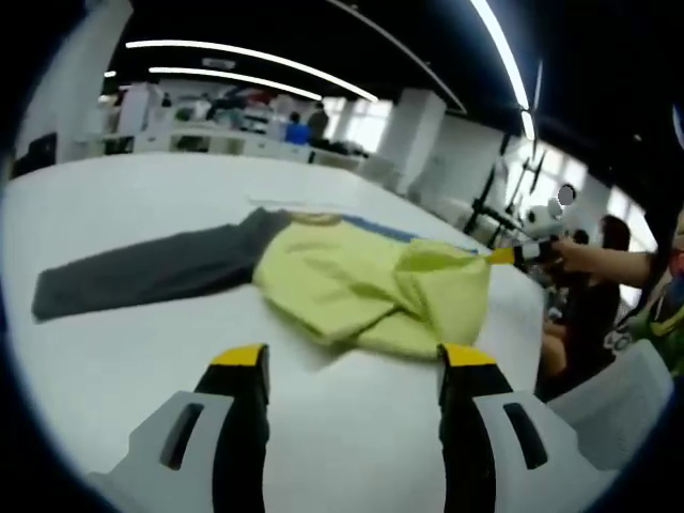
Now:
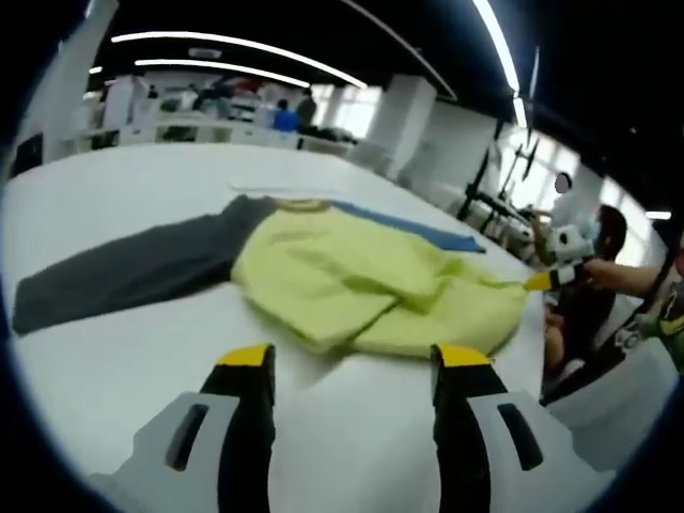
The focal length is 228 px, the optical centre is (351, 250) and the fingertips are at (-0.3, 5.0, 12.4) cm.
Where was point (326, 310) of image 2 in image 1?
[334, 312]
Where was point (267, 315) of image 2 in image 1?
[284, 314]
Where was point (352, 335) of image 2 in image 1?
[355, 332]
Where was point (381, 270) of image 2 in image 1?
[385, 279]
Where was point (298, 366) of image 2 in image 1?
[308, 360]
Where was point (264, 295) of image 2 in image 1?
[281, 296]
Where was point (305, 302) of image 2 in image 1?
[316, 305]
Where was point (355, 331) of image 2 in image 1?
[358, 330]
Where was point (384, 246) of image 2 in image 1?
[389, 257]
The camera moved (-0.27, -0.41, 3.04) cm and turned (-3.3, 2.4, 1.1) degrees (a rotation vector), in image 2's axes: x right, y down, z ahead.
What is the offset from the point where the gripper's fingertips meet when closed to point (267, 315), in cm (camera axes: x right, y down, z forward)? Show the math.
In image 1: (284, 314)
Lens distortion: too large to triangulate
Estimated depth ~ 17.7 cm
Right of the camera ~ -7.1 cm
Down from the camera ~ 5.5 cm
Offset = (right, down, depth) - fingertips = (-7.1, 5.5, 17.7) - (-0.3, 5.0, 12.4) = (-6.8, 0.5, 5.3) cm
Between the fingers? no
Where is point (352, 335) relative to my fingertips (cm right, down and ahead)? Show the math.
In image 1: (355, 332)
Lens distortion: small
Without the rotation = (355, 332) rotated by (3.3, -2.4, -1.1) degrees = (347, 317)
Parallax in y = 317 - 335 = -18 px
Pixels from centre = 317 - 250 = 67 px
Depth = (focal length * move down - pixels from centre * move ahead) / parallax = (228 * (-0.41) - 67 * 3.04) / (-18) = (-93.48 - 203.68) / (-18) = -297.16 / (-18) = 16.5 cm
Right of the camera ~ 0.0 cm
Down from the camera ~ 6.4 cm
Offset = (right, down, depth) - fingertips = (0.0, 6.4, 16.5) - (-0.3, 5.0, 12.4) = (0.3, 1.4, 4.1) cm
Between the fingers? no
